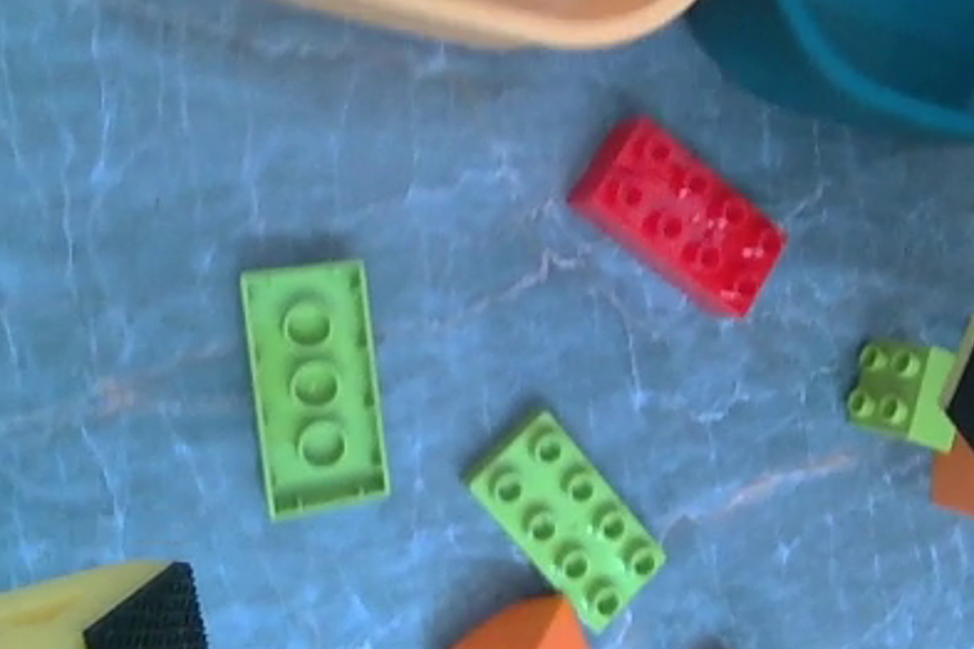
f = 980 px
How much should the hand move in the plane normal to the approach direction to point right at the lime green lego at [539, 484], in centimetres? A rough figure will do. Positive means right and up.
-2, -11
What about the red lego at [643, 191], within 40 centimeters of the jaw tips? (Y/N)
Y
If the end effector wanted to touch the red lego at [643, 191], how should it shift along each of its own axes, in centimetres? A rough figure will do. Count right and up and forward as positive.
1, -4, 20
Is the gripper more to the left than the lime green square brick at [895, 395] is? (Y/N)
Y
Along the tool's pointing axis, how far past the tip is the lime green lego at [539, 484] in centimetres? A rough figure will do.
16
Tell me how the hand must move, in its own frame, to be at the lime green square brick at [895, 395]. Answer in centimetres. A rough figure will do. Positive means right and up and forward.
10, -11, 20
